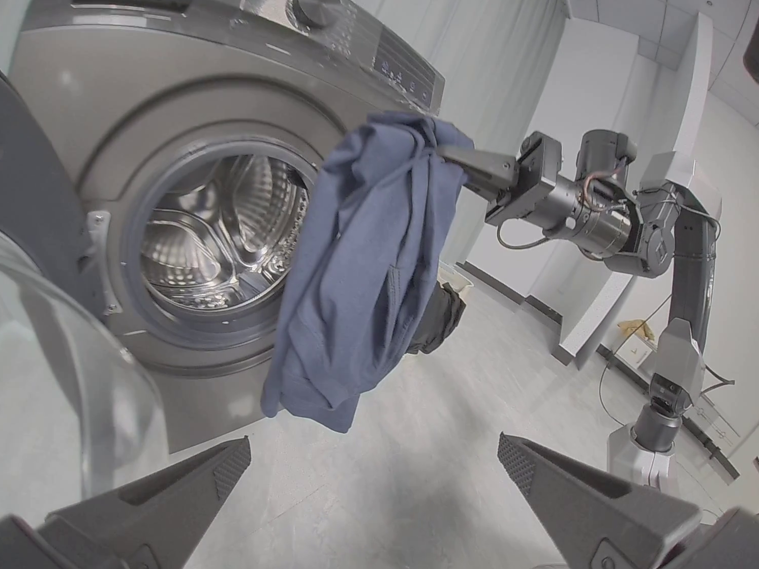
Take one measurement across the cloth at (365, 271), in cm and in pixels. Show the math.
True size ~ 12.3 cm
Endpoints: (295, 251), (432, 290)
Apparent size = sqrt((432 - 295)**2 + (290 - 251)**2) = 142 px
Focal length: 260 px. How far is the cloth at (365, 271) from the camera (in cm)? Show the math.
Distance = focal length * true size / apparent size = 260 * 12.3 / 142 = 22.5 cm
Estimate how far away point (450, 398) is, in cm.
95.0
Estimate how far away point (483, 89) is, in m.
1.238
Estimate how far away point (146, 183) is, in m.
0.212
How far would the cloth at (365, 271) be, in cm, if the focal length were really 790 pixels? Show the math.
Distance = focal length * true size / apparent size = 790 * 12.3 / 142 = 68.4 cm
